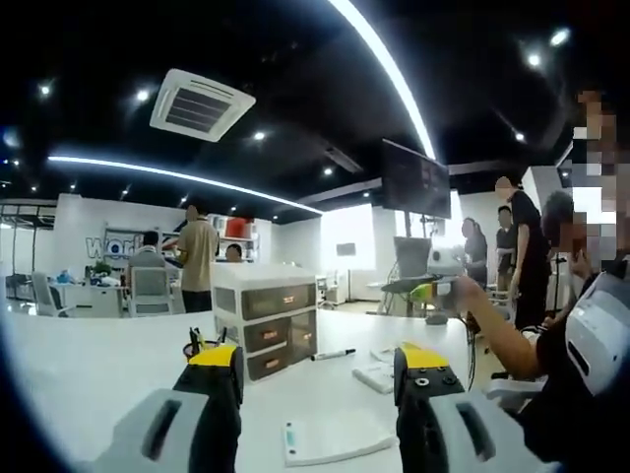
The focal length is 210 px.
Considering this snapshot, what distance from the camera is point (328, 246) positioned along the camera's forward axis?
18.933ft

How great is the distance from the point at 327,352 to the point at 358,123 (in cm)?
294.2

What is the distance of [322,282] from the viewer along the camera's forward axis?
189.65 inches

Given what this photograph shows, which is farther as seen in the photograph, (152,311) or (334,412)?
(152,311)

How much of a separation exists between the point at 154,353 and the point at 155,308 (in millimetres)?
1604

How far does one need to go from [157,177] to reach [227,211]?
2.439 metres

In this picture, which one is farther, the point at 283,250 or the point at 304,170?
the point at 283,250

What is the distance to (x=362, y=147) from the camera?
317.3 cm

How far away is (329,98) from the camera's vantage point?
2.024 meters

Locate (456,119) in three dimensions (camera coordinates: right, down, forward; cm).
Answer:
(192.5, -182.0, 199.8)

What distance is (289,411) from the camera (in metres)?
0.273

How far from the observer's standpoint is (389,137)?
2815mm

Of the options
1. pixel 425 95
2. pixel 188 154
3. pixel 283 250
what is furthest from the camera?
pixel 283 250

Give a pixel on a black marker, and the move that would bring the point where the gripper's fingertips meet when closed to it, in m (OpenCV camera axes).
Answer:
[335, 354], offset (0.047, 0.230, 0.386)

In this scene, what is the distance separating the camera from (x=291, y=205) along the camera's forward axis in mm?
5546

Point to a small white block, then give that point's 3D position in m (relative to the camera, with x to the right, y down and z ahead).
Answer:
(374,377), at (0.116, 0.266, 0.363)

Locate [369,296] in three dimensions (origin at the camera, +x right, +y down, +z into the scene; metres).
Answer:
(1.286, 1.162, 5.055)

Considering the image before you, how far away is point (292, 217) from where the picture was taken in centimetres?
616.9

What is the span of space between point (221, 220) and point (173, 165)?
2373 millimetres
